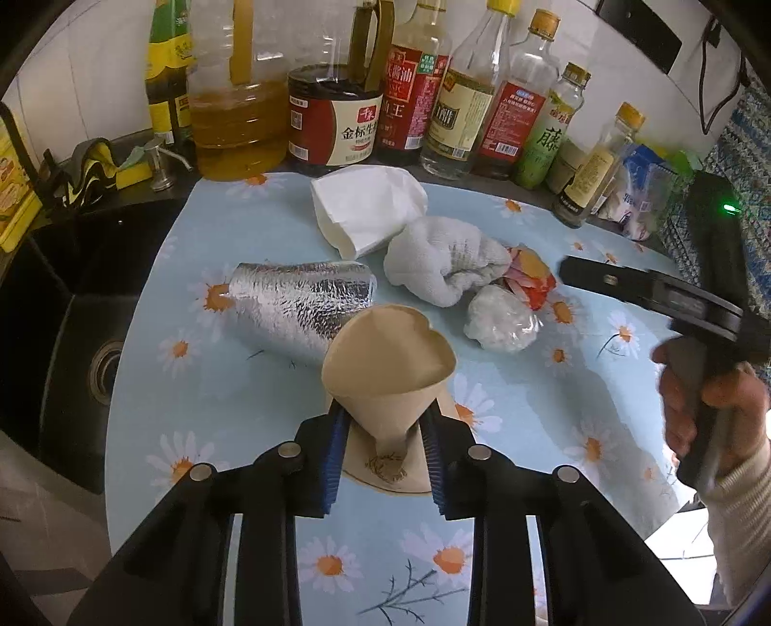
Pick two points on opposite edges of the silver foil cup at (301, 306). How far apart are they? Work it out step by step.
Real span ≈ 5.7 cm
Opposite edges: (301, 264), (303, 360)
Span in pixels = √((303 − 301)² + (360 − 264)²) = 96 px
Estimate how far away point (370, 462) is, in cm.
11.2
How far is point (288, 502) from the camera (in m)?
0.06
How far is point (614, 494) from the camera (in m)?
0.17
